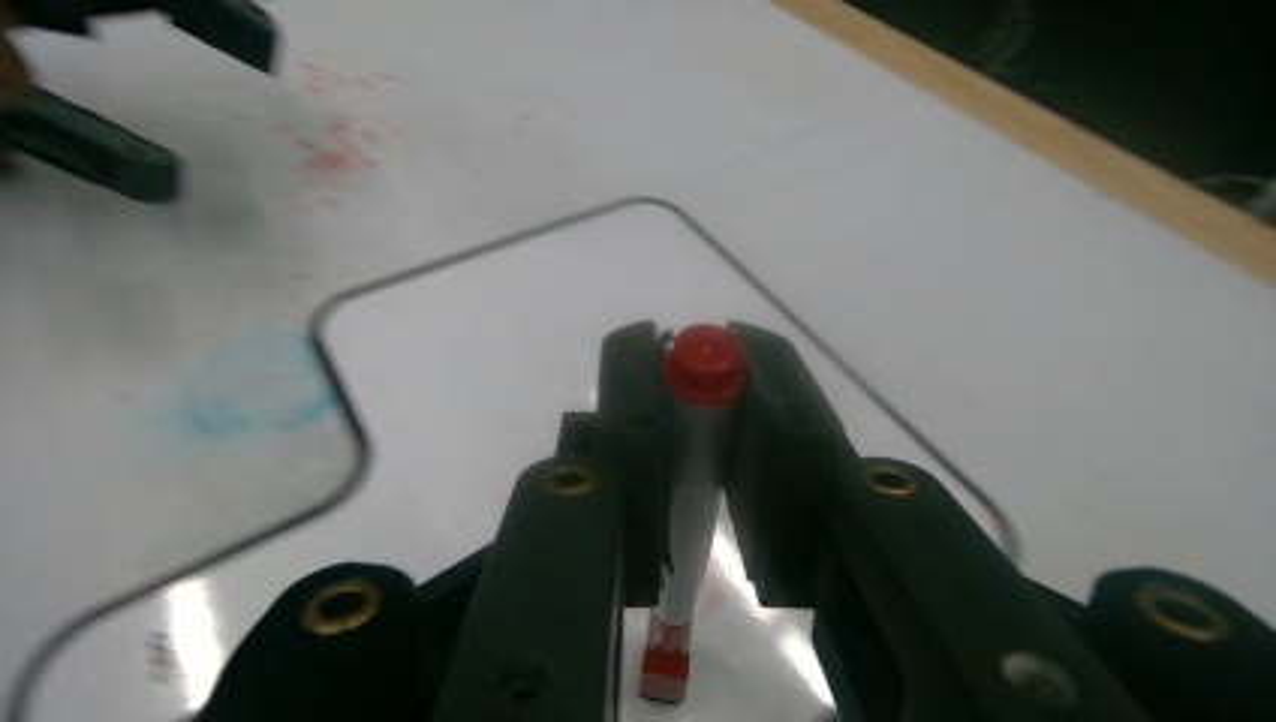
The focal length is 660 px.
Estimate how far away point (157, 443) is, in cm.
20.1
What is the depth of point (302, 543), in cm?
18.1
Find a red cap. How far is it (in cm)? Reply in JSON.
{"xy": [705, 356], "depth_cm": 8.8}
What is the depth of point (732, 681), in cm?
16.8
